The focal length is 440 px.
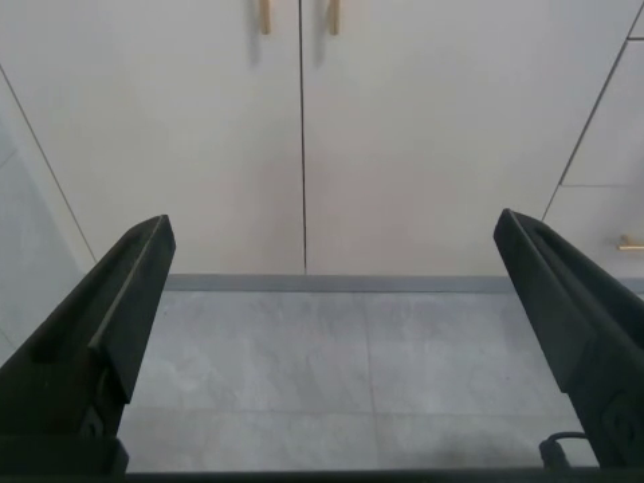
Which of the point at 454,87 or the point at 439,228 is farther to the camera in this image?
the point at 439,228

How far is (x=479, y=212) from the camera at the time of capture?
760 mm

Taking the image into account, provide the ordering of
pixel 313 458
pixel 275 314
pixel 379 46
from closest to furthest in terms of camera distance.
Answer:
pixel 379 46 → pixel 313 458 → pixel 275 314

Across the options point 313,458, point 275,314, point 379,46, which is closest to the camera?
point 379,46

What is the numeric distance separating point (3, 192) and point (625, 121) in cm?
91.1

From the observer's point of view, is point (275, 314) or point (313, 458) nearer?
point (313, 458)

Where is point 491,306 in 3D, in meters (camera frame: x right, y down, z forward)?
(0.368, 0.142, 0.960)

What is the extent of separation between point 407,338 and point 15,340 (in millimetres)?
695

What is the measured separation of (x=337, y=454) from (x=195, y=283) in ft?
1.55

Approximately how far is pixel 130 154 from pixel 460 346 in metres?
0.70

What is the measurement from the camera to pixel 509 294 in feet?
3.24

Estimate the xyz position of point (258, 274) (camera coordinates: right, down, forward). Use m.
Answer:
(-0.140, 0.071, 0.948)

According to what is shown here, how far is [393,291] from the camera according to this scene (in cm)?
99.2

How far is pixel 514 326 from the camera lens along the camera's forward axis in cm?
92.0

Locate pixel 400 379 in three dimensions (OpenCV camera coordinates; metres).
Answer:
(0.147, 0.260, 0.827)

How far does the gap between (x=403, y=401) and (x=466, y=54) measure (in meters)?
0.58

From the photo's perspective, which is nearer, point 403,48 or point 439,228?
point 403,48

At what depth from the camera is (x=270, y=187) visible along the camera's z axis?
2.318ft

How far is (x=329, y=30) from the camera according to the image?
53.8 centimetres

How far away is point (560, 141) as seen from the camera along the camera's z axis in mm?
664

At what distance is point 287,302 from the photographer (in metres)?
0.96

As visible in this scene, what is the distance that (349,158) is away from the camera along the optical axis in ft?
2.21

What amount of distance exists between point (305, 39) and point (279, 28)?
0.03 meters
